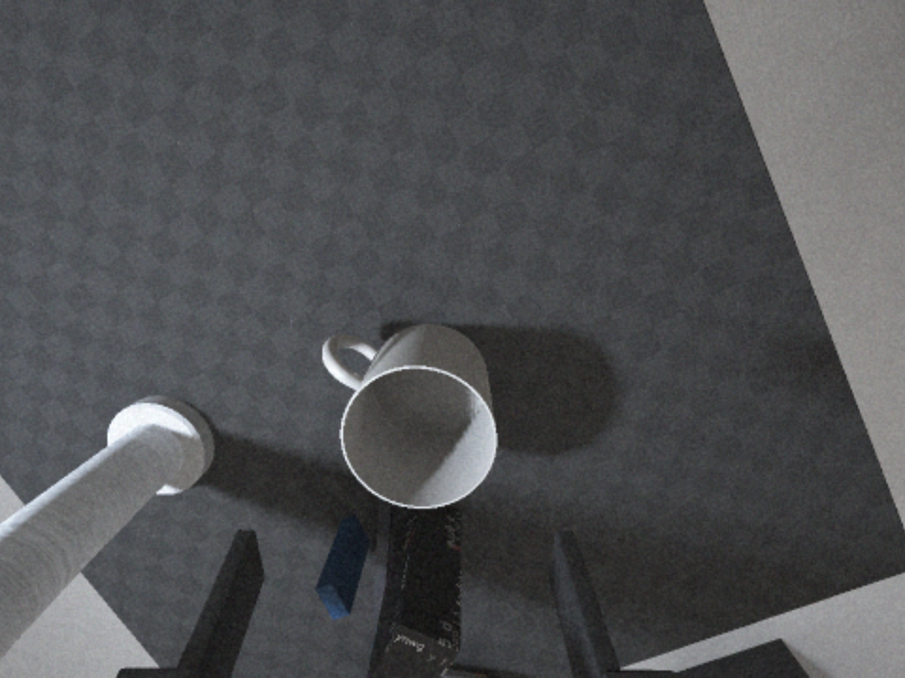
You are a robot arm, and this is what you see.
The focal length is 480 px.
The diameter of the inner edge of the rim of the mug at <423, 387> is 9.6 cm.
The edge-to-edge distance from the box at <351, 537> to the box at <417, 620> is 2.3 cm.
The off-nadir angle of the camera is 15°.
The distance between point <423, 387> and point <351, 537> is 15.0 cm.
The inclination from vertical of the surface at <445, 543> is 0°.
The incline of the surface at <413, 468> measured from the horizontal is 90°.
